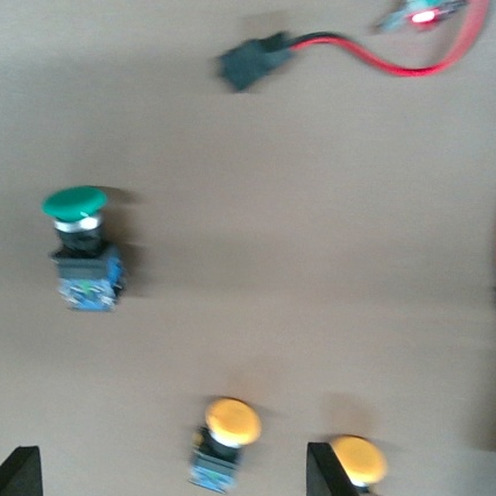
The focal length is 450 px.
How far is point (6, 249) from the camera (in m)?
0.33
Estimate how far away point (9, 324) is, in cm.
36.0
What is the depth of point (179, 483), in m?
0.42
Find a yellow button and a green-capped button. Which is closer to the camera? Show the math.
Yellow button: at (233, 424), depth: about 33.9 cm
Green-capped button: at (76, 203), depth: about 27.6 cm
Compare the depths: 27.6 < 33.9
Answer: green-capped button
